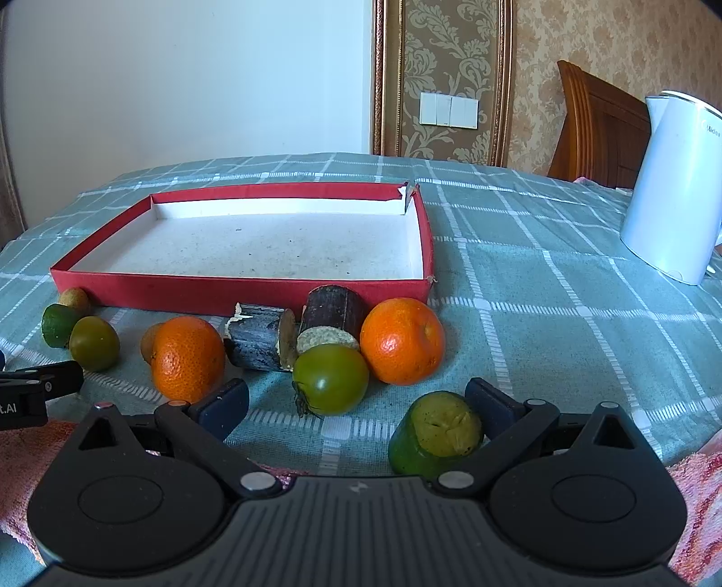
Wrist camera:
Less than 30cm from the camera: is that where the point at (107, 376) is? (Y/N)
Y
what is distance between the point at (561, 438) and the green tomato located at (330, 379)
9.1cm
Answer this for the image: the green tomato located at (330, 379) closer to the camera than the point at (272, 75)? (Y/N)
Y
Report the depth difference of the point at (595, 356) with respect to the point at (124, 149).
-55.5cm
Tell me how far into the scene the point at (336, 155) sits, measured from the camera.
60.8cm
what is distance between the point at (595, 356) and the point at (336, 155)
56.7cm
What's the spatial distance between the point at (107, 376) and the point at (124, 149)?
92.0cm
